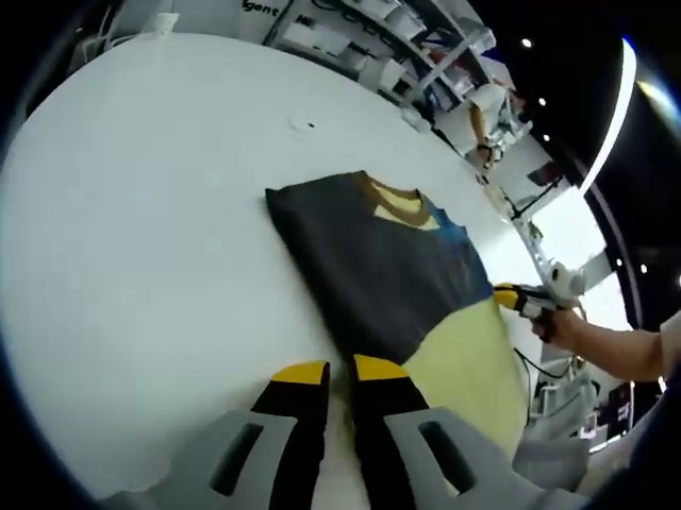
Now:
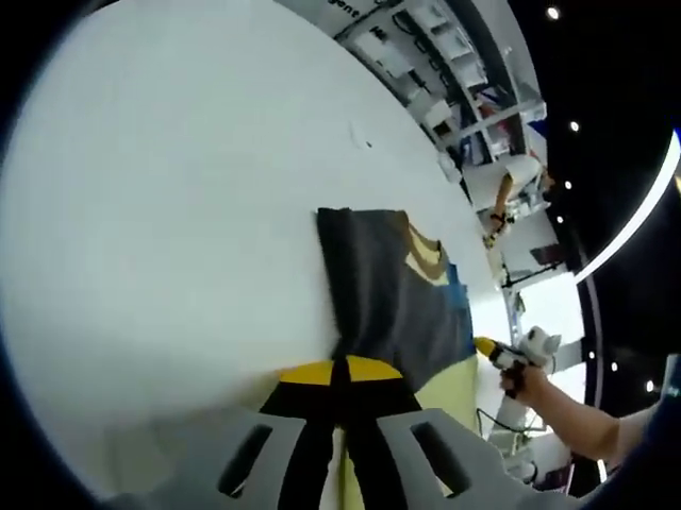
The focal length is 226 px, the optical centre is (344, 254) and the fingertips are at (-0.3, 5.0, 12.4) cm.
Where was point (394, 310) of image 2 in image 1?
[374, 264]
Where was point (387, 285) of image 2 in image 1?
[358, 243]
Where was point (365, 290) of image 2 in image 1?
[330, 254]
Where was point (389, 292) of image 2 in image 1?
[363, 249]
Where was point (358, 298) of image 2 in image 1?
[323, 263]
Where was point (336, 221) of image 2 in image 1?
[280, 200]
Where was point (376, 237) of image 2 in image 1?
[332, 202]
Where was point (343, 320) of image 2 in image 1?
[319, 291]
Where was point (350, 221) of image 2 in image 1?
[296, 195]
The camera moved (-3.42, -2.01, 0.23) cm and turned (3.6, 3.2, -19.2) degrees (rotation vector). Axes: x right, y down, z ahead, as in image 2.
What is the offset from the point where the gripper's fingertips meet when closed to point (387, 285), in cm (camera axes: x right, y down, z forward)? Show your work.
Match in image 1: (358, 243)
Lens distortion: small
With the camera's turn undone = (358, 243) rotated by (-3.6, -3.2, 19.2) degrees = (346, 260)
Disparity in x = 346 - 387 = -41 px
Pixels from centre = 346 - 344 = 2 px
Depth = (focal length × move right - pixels from centre × move ahead) / disparity = (226 × (-3.42) - 2 × 0.23) / (-41) = (-772.92 - 0.46) / (-41) = -773.38 / (-41) = 18.9 cm
Right of the camera = (x - centre x) × depth / focal length = (387 - 344) × 18.9 / 226 = 3.6 cm
Down from the camera = (y - centre y) × depth / focal length = (285 - 254) × 18.9 / 226 = 2.6 cm
From the fingertips = (right, down, depth) - fingertips = (3.6, 2.6, 18.9) - (-0.3, 5.0, 12.4) = (3.9, -2.4, 6.5) cm
Would the fingertips close on that exact spot? no
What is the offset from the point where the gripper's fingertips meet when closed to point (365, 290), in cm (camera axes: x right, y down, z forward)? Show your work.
Match in image 1: (330, 254)
Lens distortion: small
With the camera's turn undone = (330, 254) rotated by (-3.6, -3.2, 19.2) degrees = (316, 261)
Disparity in x = 316 - 365 = -49 px
Pixels from centre = 316 - 344 = -28 px
Depth = (focal length × move right - pixels from centre × move ahead) / disparity = (226 × (-3.42) - (-28) × 0.23) / (-49) = (-772.92 - (-6.44)) / (-49) = -766.48 / (-49) = 15.6 cm
Right of the camera = (x - centre x) × depth / focal length = (365 - 344) × 15.6 / 226 = 1.4 cm
Down from the camera = (y - centre y) × depth / focal length = (290 - 254) × 15.6 / 226 = 2.5 cm
From the fingertips = (right, down, depth) - fingertips = (1.4, 2.5, 15.6) - (-0.3, 5.0, 12.4) = (1.7, -2.5, 3.2) cm
Would the fingertips close on that exact spot? no
